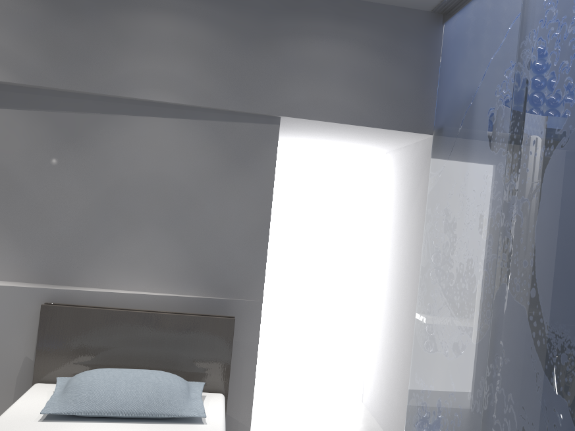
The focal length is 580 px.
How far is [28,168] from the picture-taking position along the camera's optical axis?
332 centimetres

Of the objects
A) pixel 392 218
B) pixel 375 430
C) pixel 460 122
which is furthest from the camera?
pixel 392 218

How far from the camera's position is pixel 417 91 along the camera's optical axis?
356cm

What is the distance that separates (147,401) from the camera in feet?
8.76

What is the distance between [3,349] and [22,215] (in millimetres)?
739

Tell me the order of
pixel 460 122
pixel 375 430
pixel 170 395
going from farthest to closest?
pixel 375 430 > pixel 460 122 > pixel 170 395

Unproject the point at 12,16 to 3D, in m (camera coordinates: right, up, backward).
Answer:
(-1.50, 1.09, -3.23)

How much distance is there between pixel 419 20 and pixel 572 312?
2214mm

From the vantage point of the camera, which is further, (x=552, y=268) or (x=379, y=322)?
(x=379, y=322)

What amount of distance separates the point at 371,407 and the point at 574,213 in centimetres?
280

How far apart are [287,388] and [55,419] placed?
99.1 inches

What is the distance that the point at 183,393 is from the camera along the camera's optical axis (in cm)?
279

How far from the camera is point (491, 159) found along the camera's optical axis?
273 centimetres

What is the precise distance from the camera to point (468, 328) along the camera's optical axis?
2.80 metres

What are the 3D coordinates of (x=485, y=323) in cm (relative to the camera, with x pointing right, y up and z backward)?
(90, -49, -264)

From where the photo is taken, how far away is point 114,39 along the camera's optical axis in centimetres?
330

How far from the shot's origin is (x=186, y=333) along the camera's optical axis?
3200 millimetres

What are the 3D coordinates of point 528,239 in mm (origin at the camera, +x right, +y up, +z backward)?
(951, -96, -2287)

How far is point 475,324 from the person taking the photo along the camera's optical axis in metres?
2.73

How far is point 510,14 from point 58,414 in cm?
272

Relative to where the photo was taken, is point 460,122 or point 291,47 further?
point 291,47

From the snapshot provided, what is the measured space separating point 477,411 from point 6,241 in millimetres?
2639

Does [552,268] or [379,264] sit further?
[379,264]
